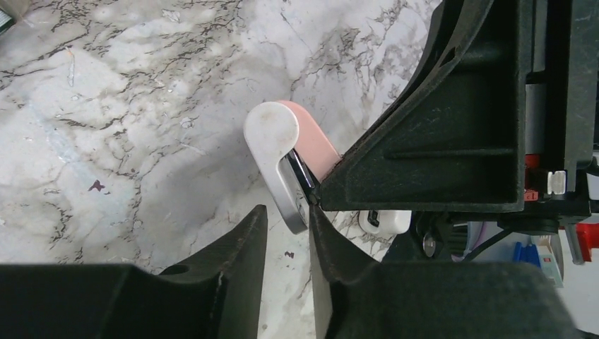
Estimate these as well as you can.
(1) Give me the depth of the spot at [380, 38].
Solution: ~360 mm.
(2) Which is nearer to us in this shot, the spot at [413, 28] or the spot at [477, 121]?
Solution: The spot at [477, 121].
(3) How much more remote from the camera is the spot at [386, 20] than the spot at [499, 67]?
Solution: ~256 mm.
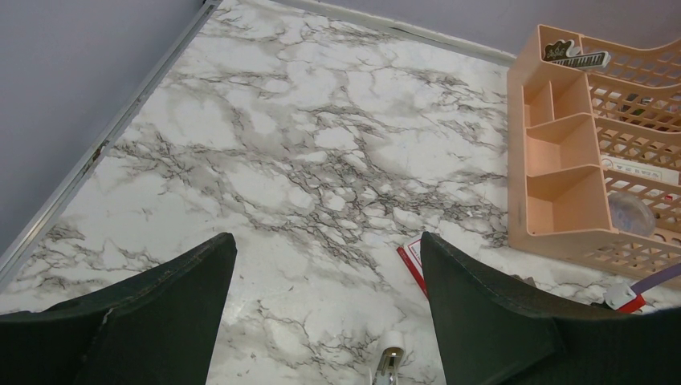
(4) Give me the depth of the spot at [596, 148].
Solution: ~402 mm.
(5) Which is nearer to us in this shot, the spot at [458, 167] or the spot at [467, 368]?
Solution: The spot at [467, 368].
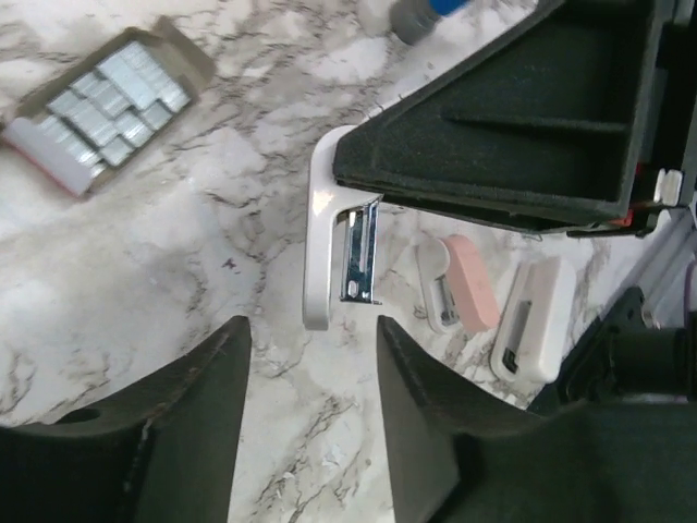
(6) Give me the depth of the spot at [681, 136].
Solution: ~129 mm.
(7) Which is nearer to us in this shot, the spot at [307, 397] or the spot at [112, 57]?
Solution: The spot at [112, 57].
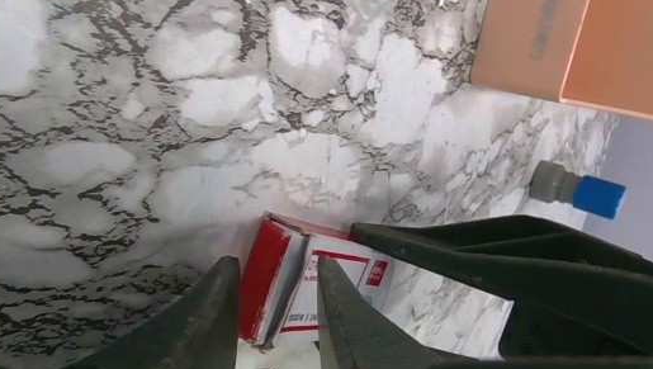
(8) Give me the depth of the spot at [448, 94].
Solution: ~253 mm.
(9) Which is nearer to us in this shot, the spot at [76, 209] or the spot at [351, 42]?
Solution: The spot at [76, 209].
